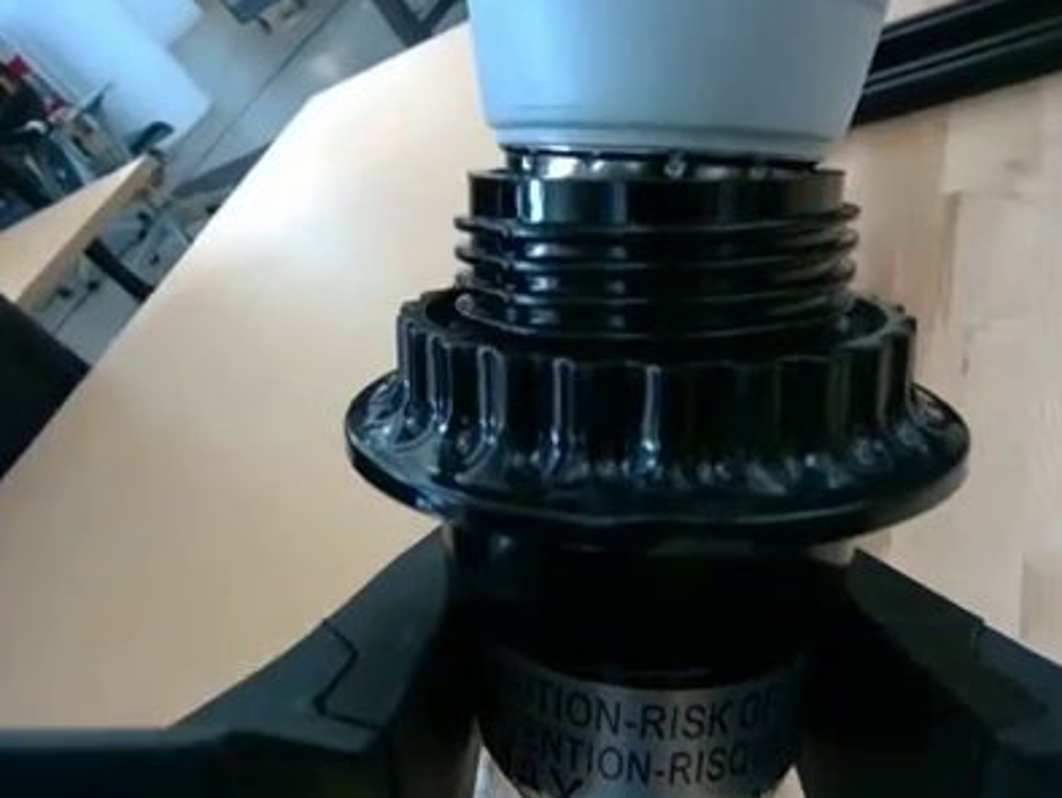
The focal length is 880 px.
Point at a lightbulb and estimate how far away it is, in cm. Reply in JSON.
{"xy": [680, 14], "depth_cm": 6.4}
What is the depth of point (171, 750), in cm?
3.5
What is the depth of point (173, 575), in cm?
62.1
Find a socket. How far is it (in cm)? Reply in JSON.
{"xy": [653, 432], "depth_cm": 6.6}
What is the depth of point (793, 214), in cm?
7.0
